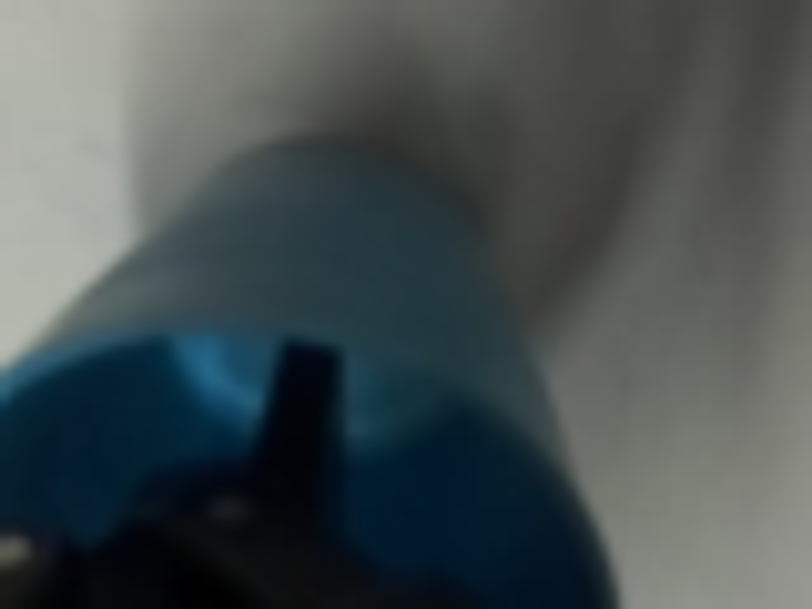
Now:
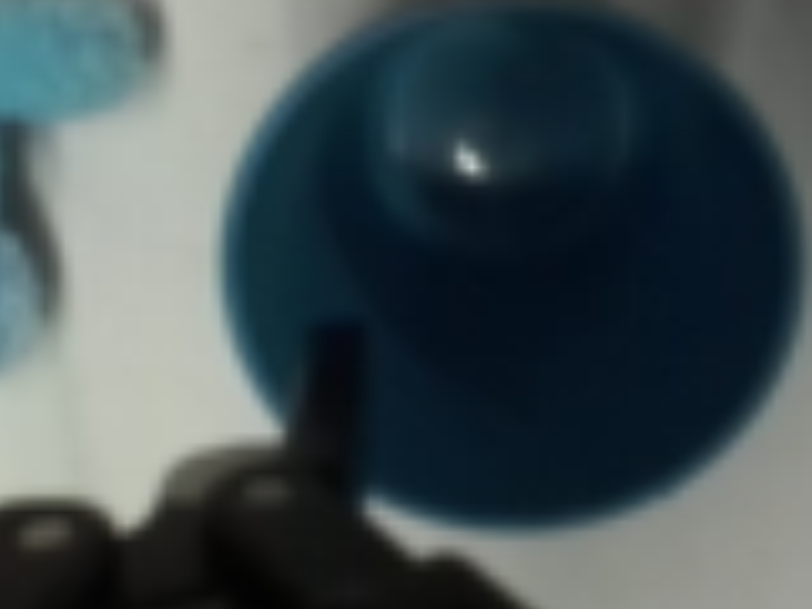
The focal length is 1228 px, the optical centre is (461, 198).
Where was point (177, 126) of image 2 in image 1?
out of view
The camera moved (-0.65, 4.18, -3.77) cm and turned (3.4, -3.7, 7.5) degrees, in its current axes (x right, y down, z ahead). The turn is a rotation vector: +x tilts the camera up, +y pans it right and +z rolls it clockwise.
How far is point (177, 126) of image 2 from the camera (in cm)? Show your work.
Same point in image 1: out of view, so can't triangulate
Estimated depth ≈ 24.6 cm
